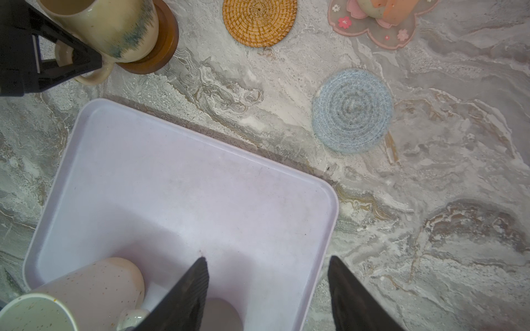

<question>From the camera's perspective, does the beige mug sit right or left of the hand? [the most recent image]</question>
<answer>Left.</answer>
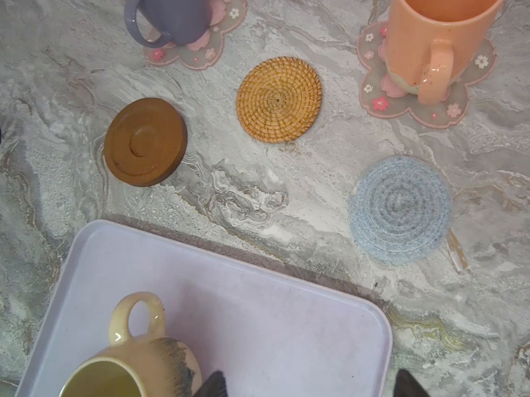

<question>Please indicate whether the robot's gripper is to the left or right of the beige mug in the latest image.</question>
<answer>Right.</answer>
